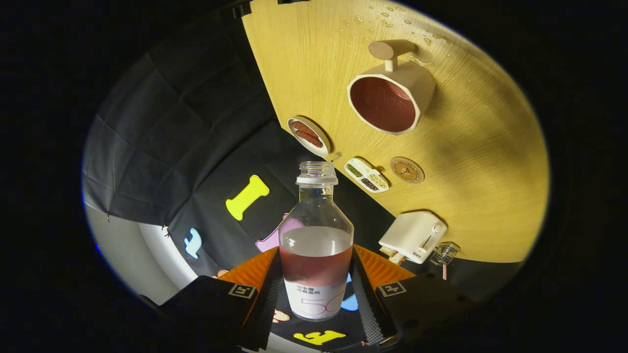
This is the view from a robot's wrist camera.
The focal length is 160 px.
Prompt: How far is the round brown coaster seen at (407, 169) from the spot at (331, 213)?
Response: Approx. 31.1 centimeters.

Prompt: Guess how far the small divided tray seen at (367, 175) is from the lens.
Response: Approx. 50.3 centimeters.

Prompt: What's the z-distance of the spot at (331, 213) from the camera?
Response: Approx. 11.7 centimeters.

